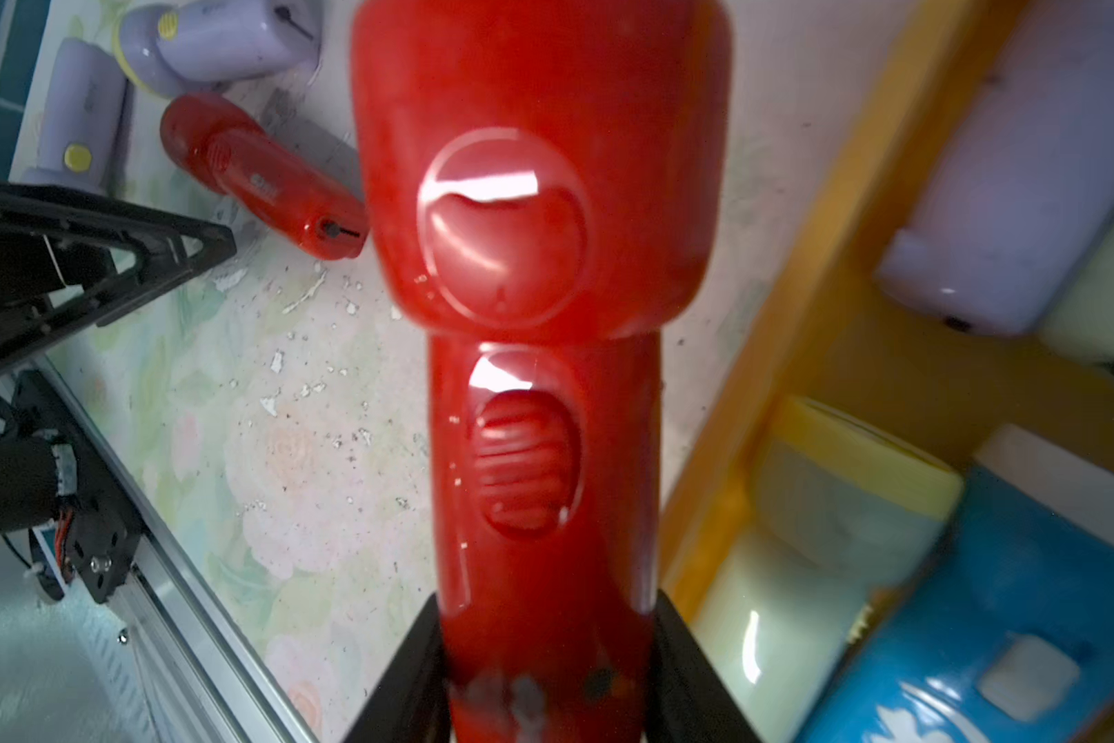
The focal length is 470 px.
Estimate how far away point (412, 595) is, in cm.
22.7
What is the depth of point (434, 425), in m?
0.07
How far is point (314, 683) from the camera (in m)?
0.25
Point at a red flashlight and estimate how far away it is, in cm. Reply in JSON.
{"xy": [214, 141], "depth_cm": 23.5}
